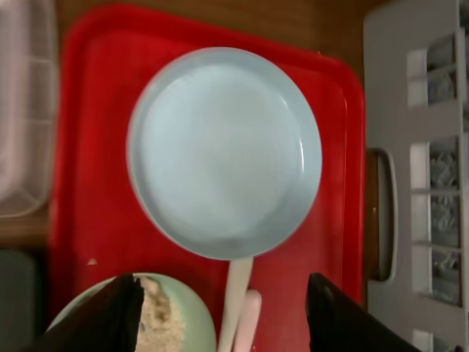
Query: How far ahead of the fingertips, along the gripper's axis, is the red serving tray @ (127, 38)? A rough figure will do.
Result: 22 centimeters.
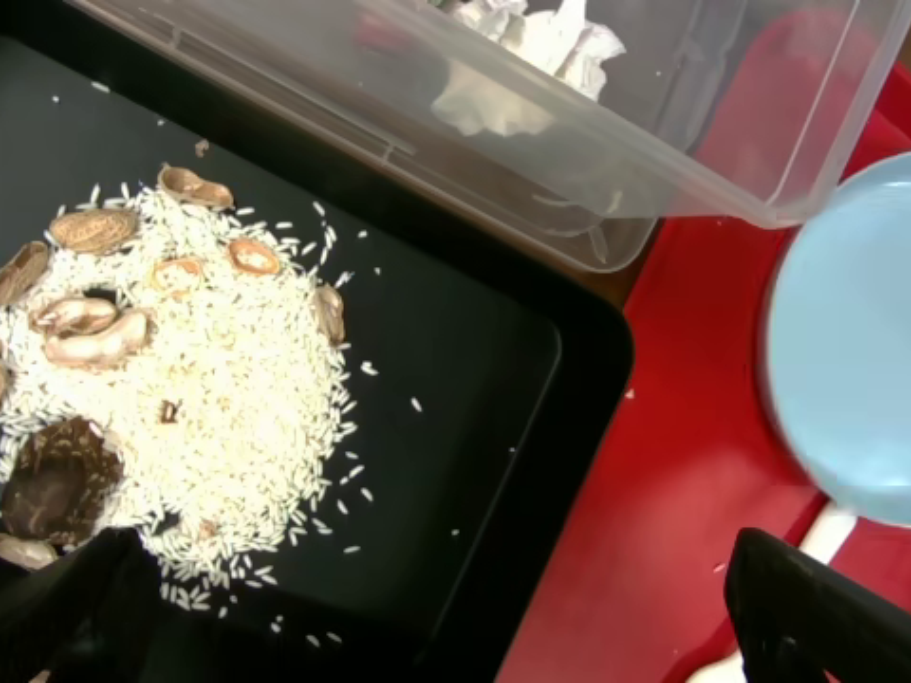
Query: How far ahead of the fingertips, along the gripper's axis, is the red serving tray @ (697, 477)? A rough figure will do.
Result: 17 centimeters.
